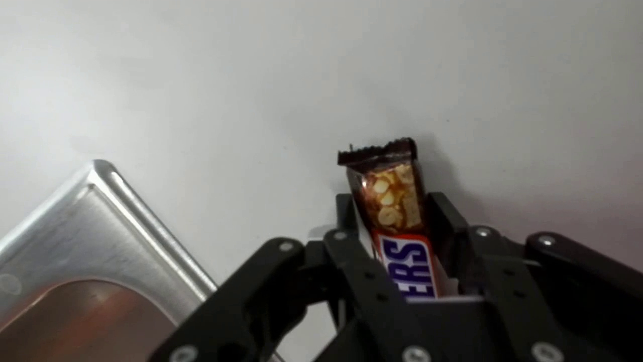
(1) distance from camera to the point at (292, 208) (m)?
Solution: 0.177 metres
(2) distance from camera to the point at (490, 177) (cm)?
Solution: 16.9 centimetres
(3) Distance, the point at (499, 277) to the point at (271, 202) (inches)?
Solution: 4.3 inches
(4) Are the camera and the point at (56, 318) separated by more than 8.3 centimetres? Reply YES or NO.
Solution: YES
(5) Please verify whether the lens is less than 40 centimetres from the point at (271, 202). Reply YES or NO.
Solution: YES
